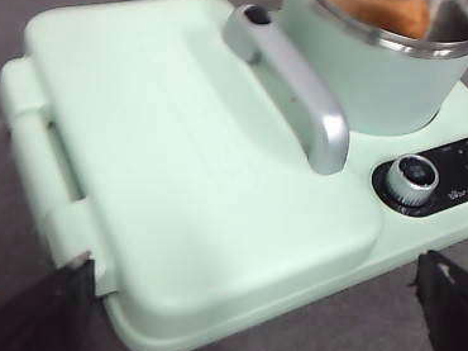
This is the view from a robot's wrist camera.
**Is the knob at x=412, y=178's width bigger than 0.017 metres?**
yes

